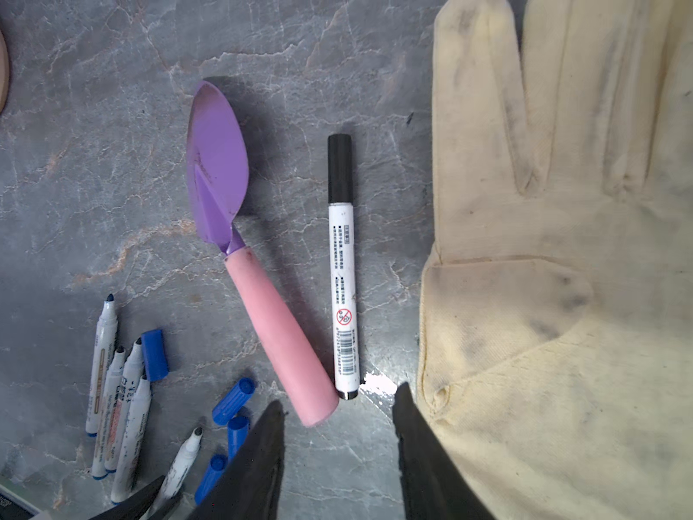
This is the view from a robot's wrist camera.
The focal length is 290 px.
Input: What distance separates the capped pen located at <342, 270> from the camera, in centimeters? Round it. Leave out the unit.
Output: 16
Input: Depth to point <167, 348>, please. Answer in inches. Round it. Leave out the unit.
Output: 9
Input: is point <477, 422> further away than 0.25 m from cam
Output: No
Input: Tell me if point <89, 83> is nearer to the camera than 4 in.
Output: No
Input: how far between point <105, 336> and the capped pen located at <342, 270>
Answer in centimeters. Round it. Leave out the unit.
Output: 22
